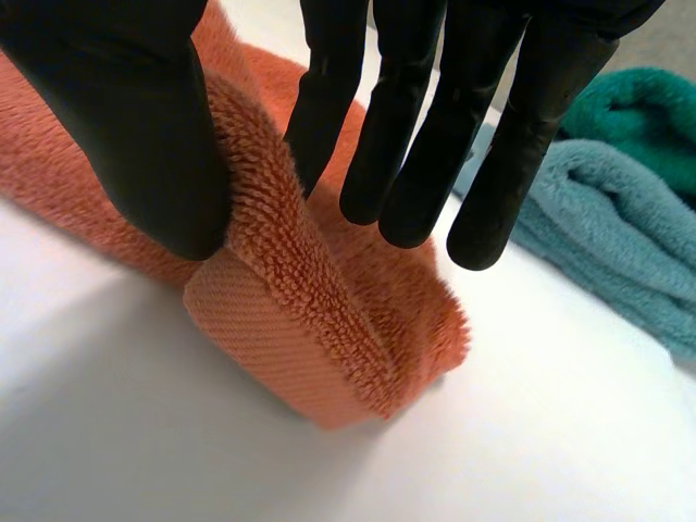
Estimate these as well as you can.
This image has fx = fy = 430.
Tell me: the spot at (383, 470) or the spot at (542, 320), which is nearer the camera?
The spot at (383, 470).
Camera-to-spot at (298, 456) range? A rough figure will do.
12 centimeters.
distance from camera to the spot at (509, 335)? A rough figure will do.
20 centimeters.
Along the viewing direction, how far away is the spot at (77, 448)? A rough figure will do.
10 centimeters.
What's farther from the viewpoint: the spot at (597, 372) or the spot at (557, 231)?
The spot at (557, 231).
Give me the direct distance from the spot at (597, 372) to the spot at (509, 335). A rough figure will do.
6 centimeters.
